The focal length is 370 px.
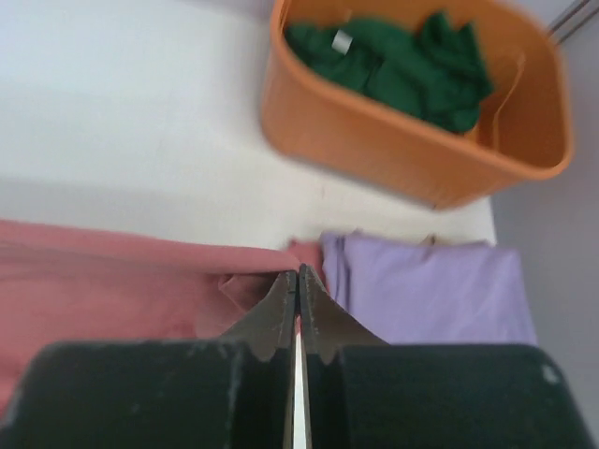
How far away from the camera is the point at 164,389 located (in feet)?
0.102

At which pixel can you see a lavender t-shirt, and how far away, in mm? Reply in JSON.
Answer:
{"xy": [421, 290], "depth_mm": 424}

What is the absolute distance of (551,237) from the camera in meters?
0.539

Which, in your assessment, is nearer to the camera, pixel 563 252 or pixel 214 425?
pixel 214 425

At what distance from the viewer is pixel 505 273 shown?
45.8cm

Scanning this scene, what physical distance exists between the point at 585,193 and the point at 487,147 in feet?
0.479

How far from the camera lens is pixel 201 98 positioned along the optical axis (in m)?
0.499

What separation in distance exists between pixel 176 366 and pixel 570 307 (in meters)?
0.612

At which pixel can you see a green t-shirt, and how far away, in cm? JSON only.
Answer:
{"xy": [402, 65], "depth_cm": 53.2}

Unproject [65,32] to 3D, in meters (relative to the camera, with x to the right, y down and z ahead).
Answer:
(-0.308, -0.258, 0.472)

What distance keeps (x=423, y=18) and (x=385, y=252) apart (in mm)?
365

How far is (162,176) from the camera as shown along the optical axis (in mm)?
444

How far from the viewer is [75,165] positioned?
41.7cm

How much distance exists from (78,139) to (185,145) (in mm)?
122

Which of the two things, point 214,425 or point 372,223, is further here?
point 372,223

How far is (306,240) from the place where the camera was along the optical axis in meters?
0.469

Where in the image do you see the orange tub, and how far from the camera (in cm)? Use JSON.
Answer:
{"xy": [374, 140], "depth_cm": 41.5}

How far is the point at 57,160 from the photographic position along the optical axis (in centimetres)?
41.3

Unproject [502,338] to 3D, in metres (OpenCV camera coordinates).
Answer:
(0.241, 0.130, 0.434)

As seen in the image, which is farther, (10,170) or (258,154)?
(258,154)
